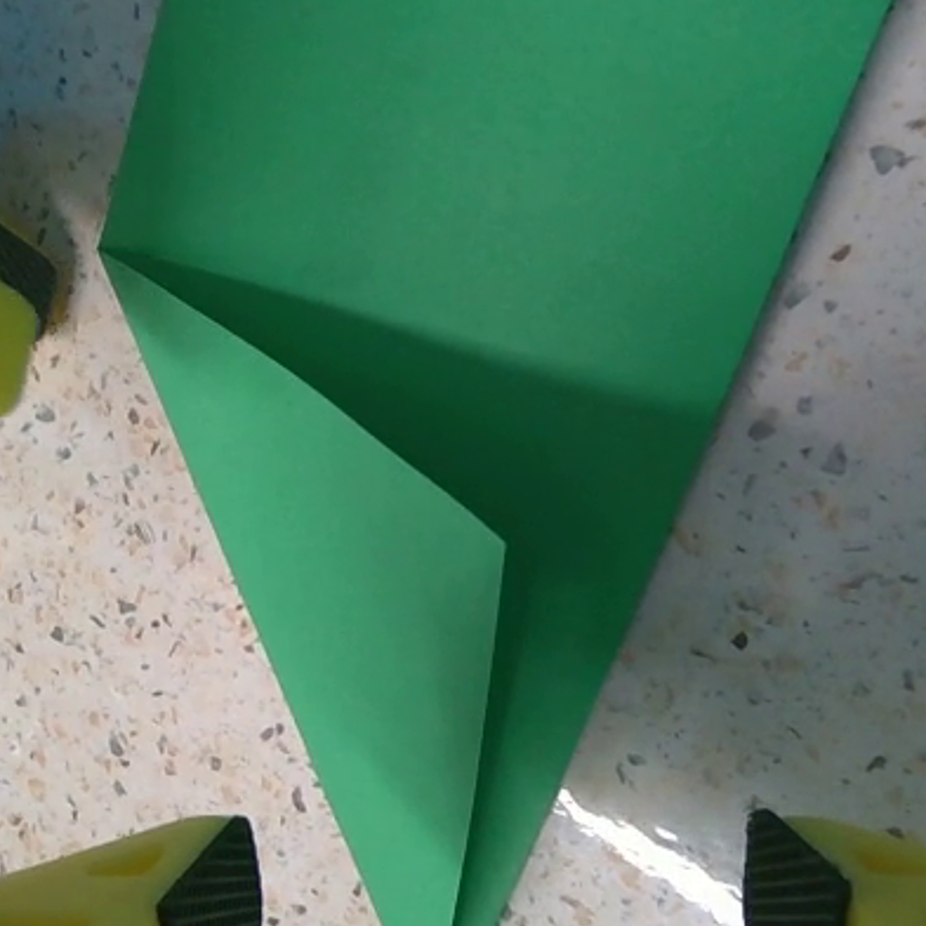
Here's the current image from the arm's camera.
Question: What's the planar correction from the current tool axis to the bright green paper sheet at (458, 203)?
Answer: left: 6 millimetres, up: 55 millimetres

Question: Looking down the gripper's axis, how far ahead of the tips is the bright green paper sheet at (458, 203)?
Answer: roughly 64 millimetres

